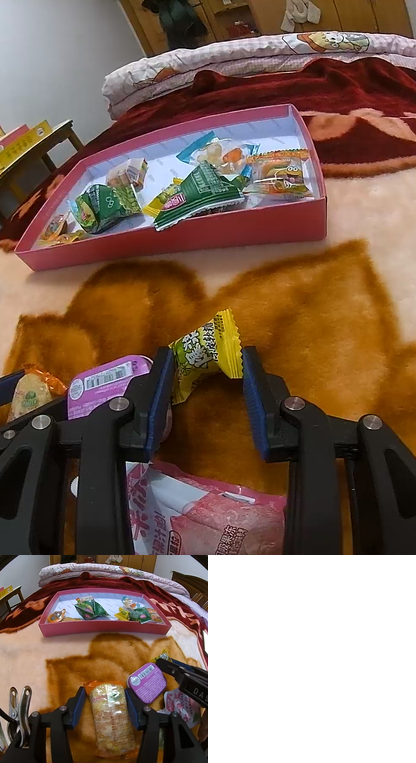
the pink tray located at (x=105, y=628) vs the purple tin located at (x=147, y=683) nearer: the purple tin
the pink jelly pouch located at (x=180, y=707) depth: 9.0 centimetres
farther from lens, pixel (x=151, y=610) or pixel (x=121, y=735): pixel (x=151, y=610)
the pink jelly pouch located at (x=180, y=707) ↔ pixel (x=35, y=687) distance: 20.7 centimetres
